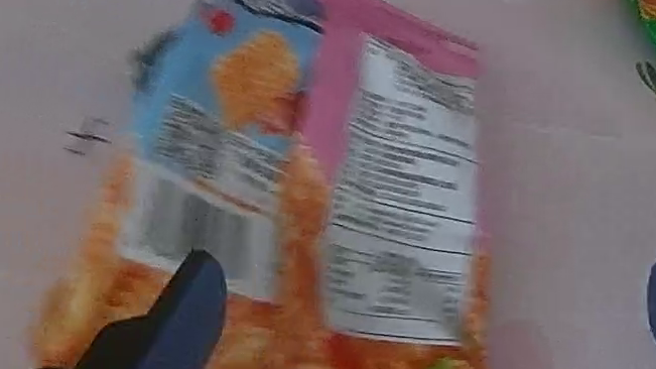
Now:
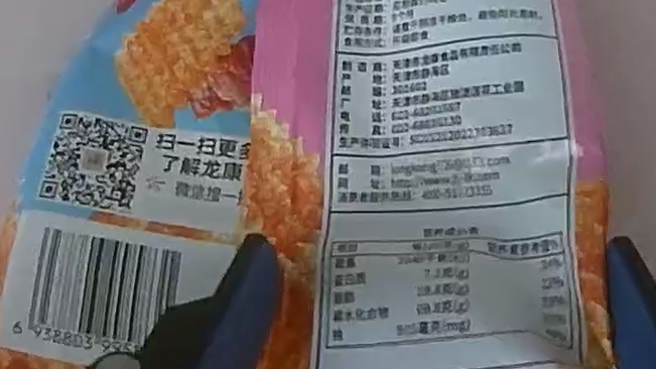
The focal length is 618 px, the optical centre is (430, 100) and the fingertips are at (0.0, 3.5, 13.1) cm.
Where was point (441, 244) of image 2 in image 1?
[395, 264]
